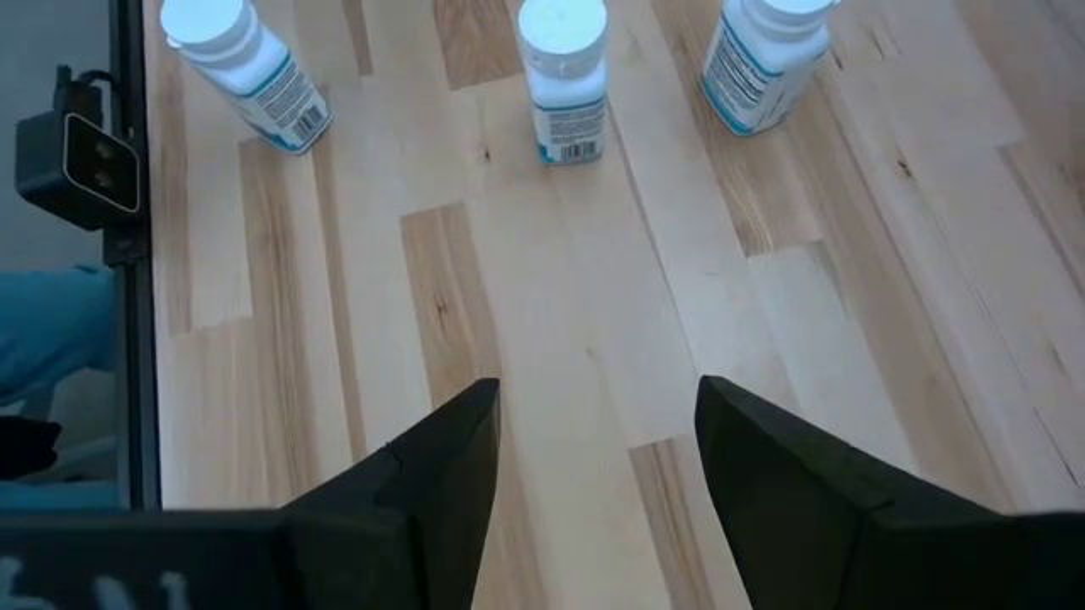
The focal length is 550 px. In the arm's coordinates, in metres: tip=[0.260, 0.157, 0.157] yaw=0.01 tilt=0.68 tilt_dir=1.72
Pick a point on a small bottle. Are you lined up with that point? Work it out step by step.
Small bottle: at (221, 36)
Where the gripper would land, going straight down: (610, 455)
Error right in the picture ≈ -0.167 m
Error up in the picture ≈ 0.176 m
Picture right, in the arm's axes = (cos(yaw), sin(yaw)) = (cos(0.01), sin(0.01)) = (1.000, 0.010)
Picture up, in the arm's axes = (-sin(yaw), cos(yaw)) = (-0.010, 1.000)
Move = error right × picture right + error up × picture up = -0.167 × (1.000, 0.010) + 0.176 × (-0.010, 1.000) = (-0.169, 0.174) m
Goal = tip + move = (0.260, 0.157) + (-0.169, 0.174) = (0.091, 0.331) m
Distance to move = √((-0.169)² + 0.174²) = 0.243 m
Lined up (within 0.02 m)? 0.243 ≥ 0.02, so no
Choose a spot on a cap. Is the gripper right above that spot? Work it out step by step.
Cap: at (545, 26)
Where the gripper would land, going straight down: (610, 455)
Error right in the picture ≈ -0.022 m
Error up in the picture ≈ 0.175 m
Picture right, in the arm's axes = (cos(yaw), sin(yaw)) = (cos(0.01), sin(0.01)) = (1.000, 0.010)
Picture up, in the arm's axes = (-sin(yaw), cos(yaw)) = (-0.010, 1.000)
Move = error right × picture right + error up × picture up = -0.022 × (1.000, 0.010) + 0.175 × (-0.010, 1.000) = (-0.024, 0.175) m
Goal = tip + move = (0.260, 0.157) + (-0.024, 0.175) = (0.236, 0.332) m
Distance to move = √((-0.024)² + 0.175²) = 0.177 m
Lined up (within 0.02 m)? 0.177 ≥ 0.02, so no
